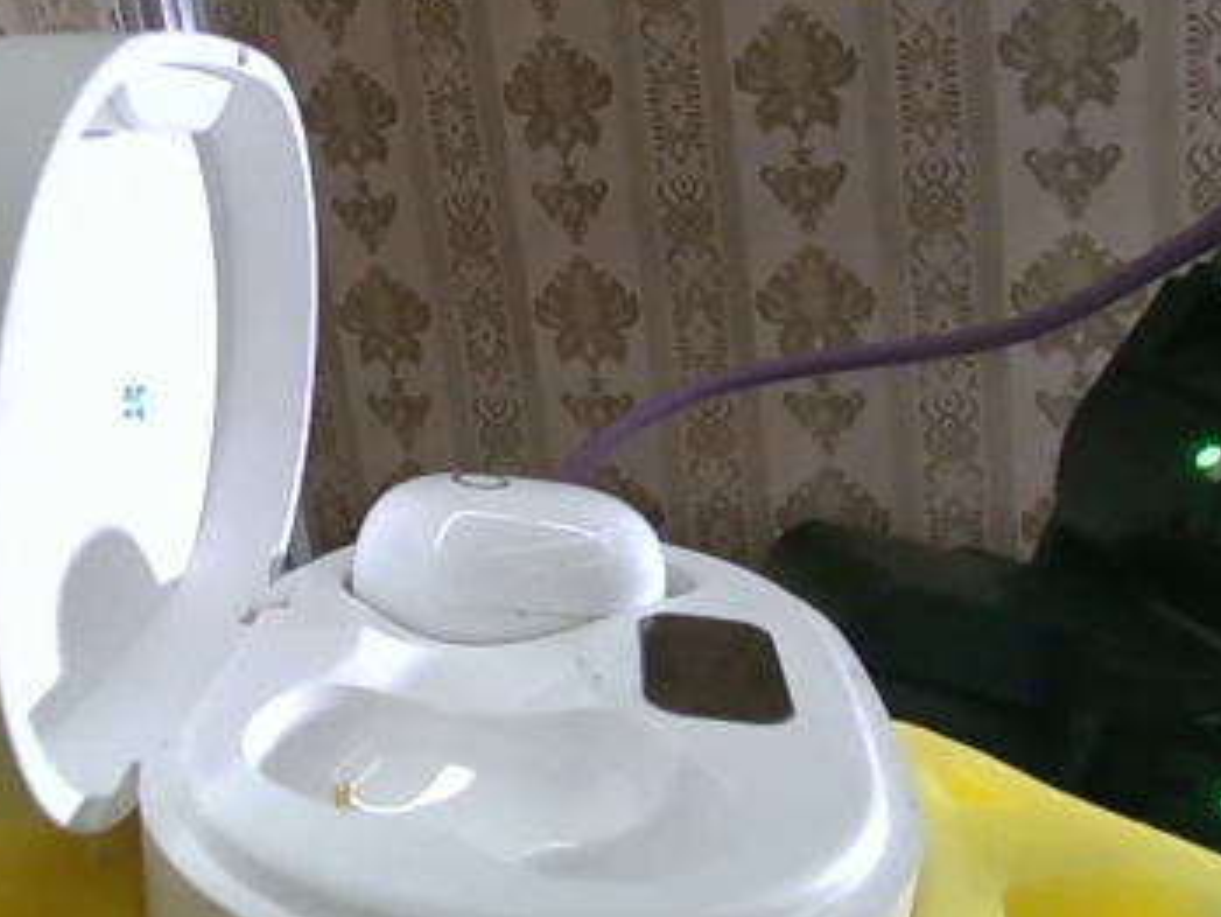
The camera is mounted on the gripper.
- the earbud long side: 0.8 inches
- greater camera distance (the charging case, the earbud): The earbud
